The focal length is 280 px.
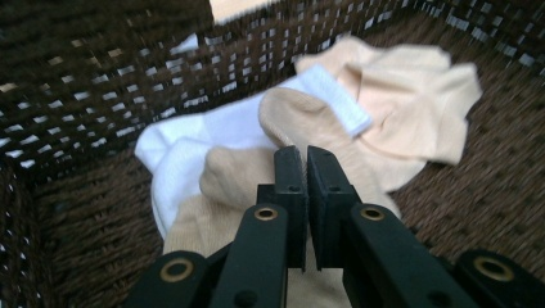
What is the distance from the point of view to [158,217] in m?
0.152

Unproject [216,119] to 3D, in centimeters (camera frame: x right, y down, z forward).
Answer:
(-4.0, -2.5, 20.0)

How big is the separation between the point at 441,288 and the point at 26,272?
0.573 ft

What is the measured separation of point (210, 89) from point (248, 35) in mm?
48

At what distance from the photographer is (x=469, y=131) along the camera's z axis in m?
0.204

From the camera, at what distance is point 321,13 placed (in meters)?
0.216

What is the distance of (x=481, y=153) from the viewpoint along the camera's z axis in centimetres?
19.4

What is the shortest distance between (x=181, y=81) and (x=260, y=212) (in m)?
0.145

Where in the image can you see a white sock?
(193, 137)

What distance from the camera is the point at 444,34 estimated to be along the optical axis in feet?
0.859

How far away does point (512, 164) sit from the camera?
18.9 cm

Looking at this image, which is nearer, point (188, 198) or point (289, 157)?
point (289, 157)

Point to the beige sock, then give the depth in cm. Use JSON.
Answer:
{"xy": [225, 186], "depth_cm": 10.4}

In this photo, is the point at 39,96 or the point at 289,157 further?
the point at 39,96

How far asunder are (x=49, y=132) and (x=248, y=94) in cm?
13.4

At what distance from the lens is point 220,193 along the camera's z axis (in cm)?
10.7

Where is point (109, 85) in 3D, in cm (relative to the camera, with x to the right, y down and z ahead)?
(-9.7, -4.1, 16.5)

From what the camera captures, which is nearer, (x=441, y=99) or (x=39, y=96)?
(x=39, y=96)

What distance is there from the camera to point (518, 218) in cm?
16.9
